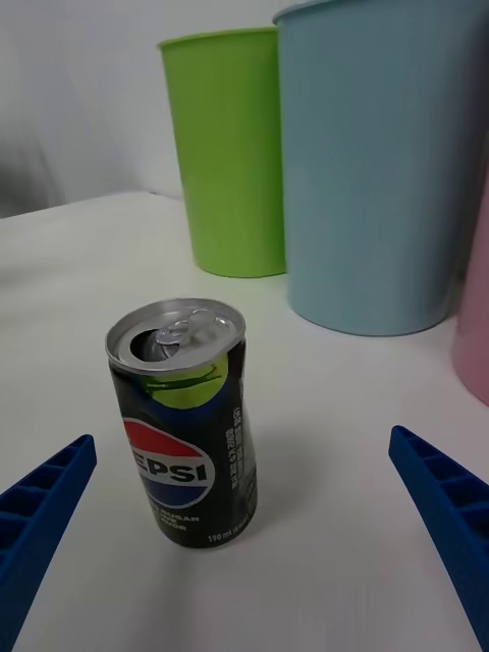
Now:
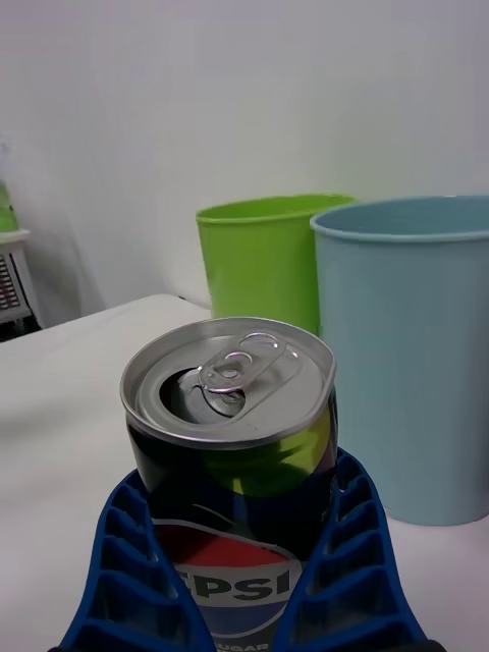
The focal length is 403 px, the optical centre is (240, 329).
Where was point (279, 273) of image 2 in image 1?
[245, 98]
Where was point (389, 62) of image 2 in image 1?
out of view
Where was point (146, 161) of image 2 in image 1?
[113, 35]
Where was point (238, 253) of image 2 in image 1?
[204, 75]
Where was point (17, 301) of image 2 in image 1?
out of view
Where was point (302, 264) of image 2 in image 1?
[268, 88]
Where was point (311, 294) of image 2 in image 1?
[277, 126]
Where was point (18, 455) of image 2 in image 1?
out of view
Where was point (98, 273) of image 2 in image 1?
[68, 181]
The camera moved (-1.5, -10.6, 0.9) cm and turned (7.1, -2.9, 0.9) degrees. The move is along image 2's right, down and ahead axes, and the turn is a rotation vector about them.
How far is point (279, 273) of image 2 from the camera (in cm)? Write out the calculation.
In image 1: (245, 98)
Lens distortion: small
Without the rotation = (245, 98) rotated by (-7.1, 2.9, -0.9) degrees = (262, 160)
Parallax in y = 160 - 273 = -113 px
Pixels from centre = 160 - 329 = -169 px
Depth = (focal length * move down - pixels from centre * move ahead) / parallax = (403 * (-10.6) - (-169) * 0.9) / (-113) = (-4271.8 - (-152.1)) / (-113) = -4119.7 / (-113) = 36.5 cm
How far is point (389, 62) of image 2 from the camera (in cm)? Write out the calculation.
In image 1: out of view, so can't triangulate
Depth ≈ 36.0 cm
